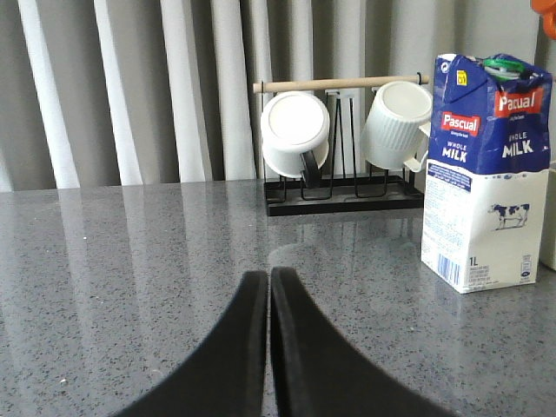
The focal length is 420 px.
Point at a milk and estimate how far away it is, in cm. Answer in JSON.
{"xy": [486, 173], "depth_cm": 34.0}
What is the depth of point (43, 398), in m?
0.279
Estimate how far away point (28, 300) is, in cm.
40.2
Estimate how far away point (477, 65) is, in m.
0.338
